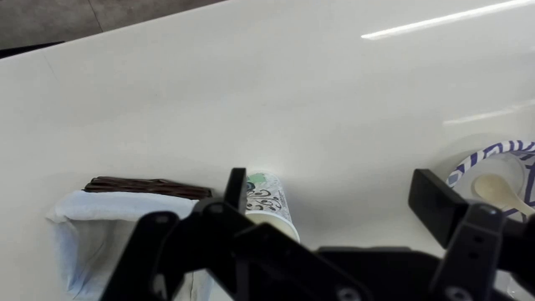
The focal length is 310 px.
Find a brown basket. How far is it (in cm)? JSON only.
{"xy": [105, 184], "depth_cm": 39.2}
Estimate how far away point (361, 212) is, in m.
0.433
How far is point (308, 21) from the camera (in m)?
0.330
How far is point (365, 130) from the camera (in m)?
0.381
